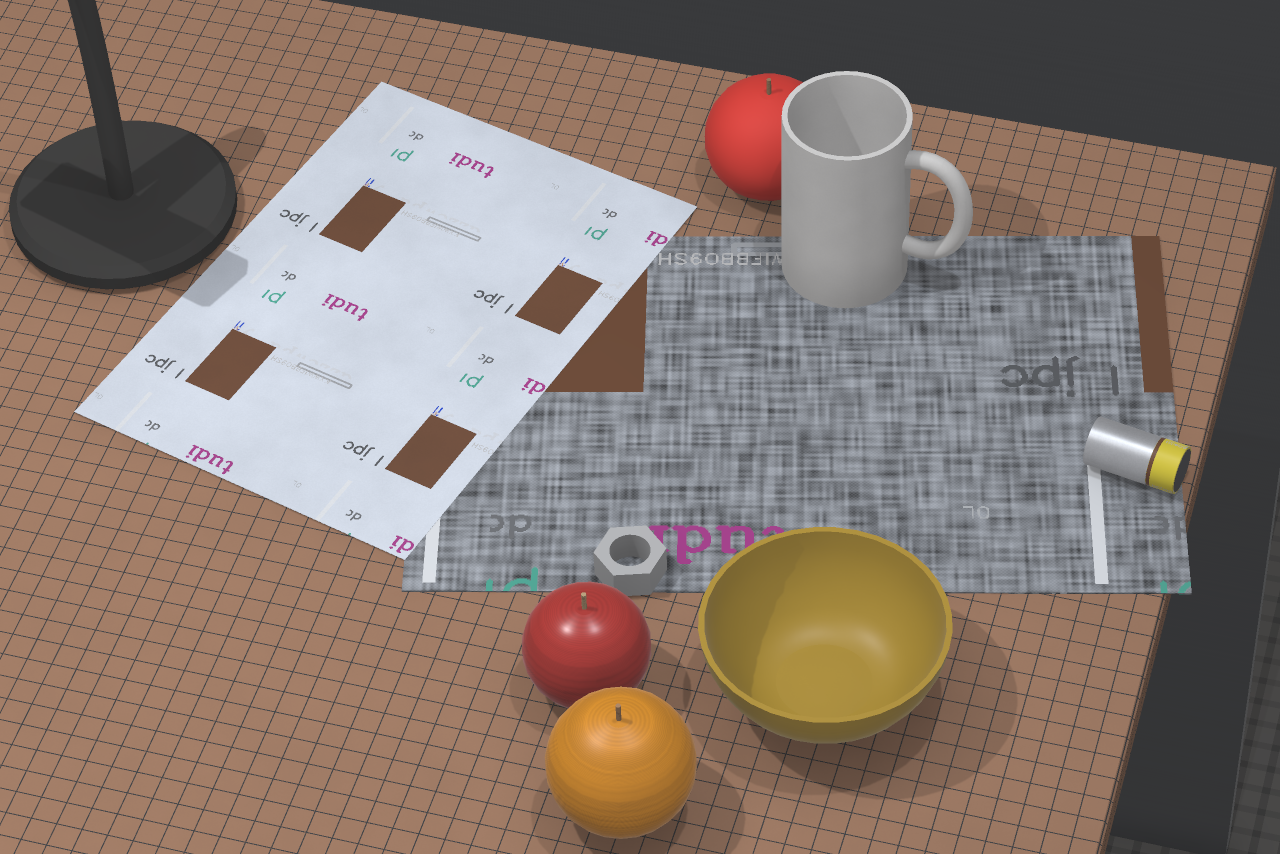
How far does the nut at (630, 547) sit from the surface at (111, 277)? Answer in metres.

0.34

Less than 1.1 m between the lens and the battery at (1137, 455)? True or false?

false

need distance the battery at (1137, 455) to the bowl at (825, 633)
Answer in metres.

0.19

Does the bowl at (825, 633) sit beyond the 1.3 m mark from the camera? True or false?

true

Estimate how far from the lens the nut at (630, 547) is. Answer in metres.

2.01

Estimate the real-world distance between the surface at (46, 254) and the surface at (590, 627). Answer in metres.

0.43

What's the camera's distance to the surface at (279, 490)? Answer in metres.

2.05

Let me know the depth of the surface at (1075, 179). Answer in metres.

2.20

